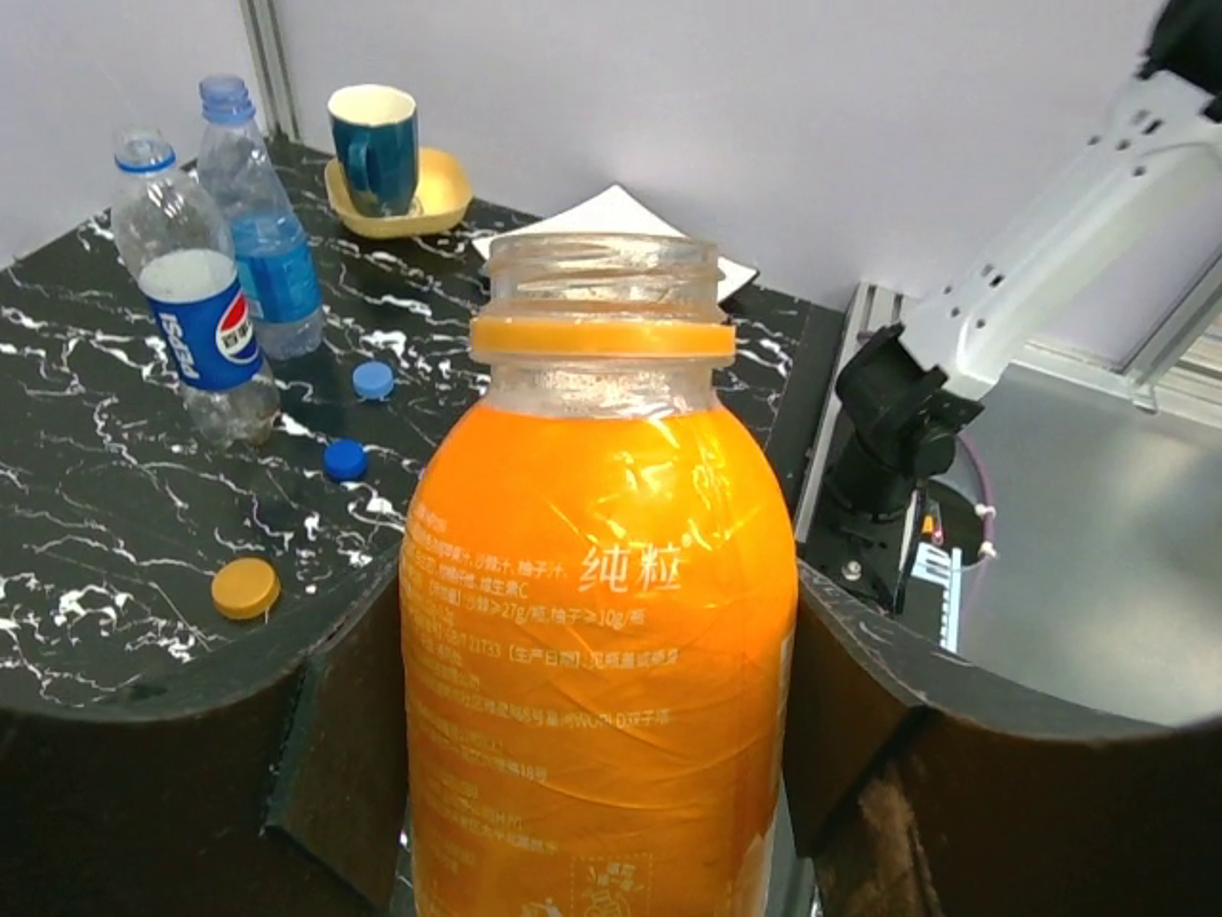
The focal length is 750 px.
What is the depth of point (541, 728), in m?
0.10
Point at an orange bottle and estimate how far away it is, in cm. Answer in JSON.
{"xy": [602, 633], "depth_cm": 9.5}
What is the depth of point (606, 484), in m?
0.10
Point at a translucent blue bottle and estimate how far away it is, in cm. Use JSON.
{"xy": [258, 218], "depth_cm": 54.1}
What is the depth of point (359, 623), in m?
0.10
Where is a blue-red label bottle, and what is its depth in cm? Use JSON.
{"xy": [193, 316], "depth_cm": 47.2}
